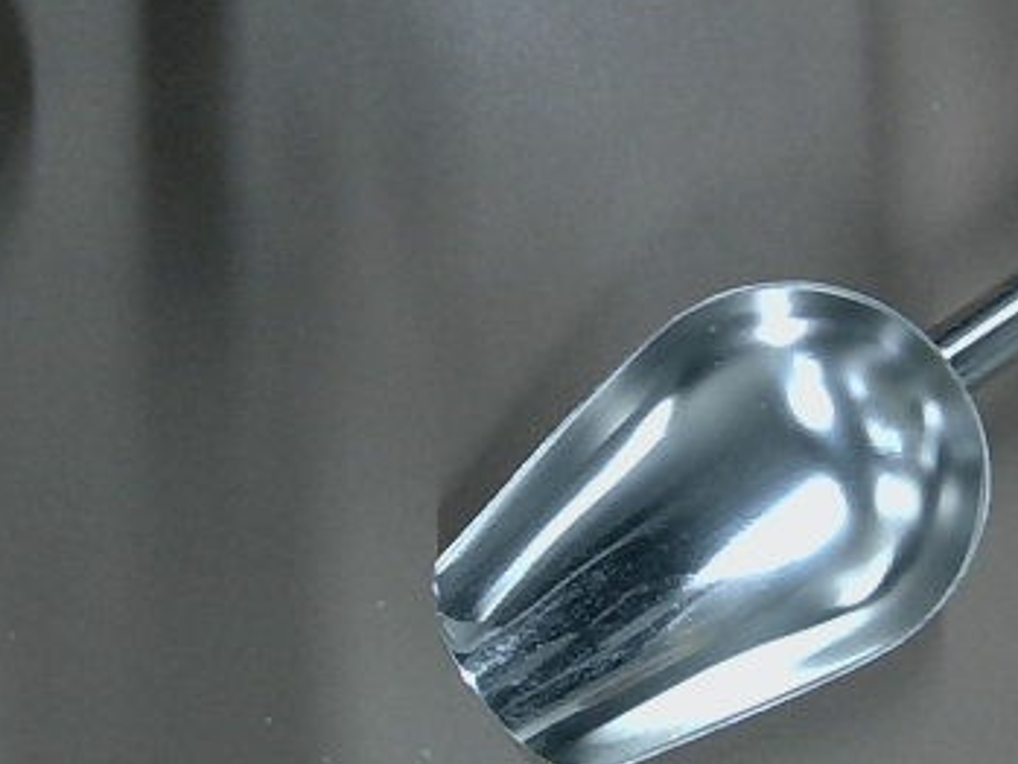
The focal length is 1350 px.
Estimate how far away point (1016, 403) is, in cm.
37.7
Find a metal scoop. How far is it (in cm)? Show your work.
Position in the image: (721, 526)
Opposite edges: (818, 284), (953, 588)
Apparent span = sqrt((953 - 818)^2 + (588 - 284)^2) = 333 px
True span ≈ 8.3 cm
Depth = focal length * true span / apparent span = 1350 * 8.3 / 333 = 33.6 cm
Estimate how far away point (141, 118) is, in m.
0.367
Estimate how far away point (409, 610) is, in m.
0.372
